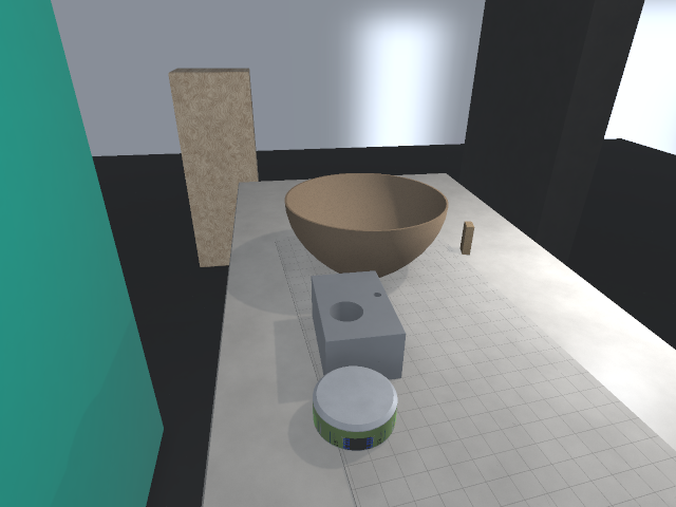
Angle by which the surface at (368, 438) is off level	90°
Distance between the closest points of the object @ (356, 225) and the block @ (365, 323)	1.9 cm
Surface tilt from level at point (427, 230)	82°
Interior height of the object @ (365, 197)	11.4 cm
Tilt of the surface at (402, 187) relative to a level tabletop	81°
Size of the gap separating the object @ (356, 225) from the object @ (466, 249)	7.3 cm
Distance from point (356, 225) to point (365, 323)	33.7 cm
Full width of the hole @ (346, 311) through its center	4.0 cm
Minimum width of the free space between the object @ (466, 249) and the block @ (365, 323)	24.6 cm
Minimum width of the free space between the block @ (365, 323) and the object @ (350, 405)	0.4 cm
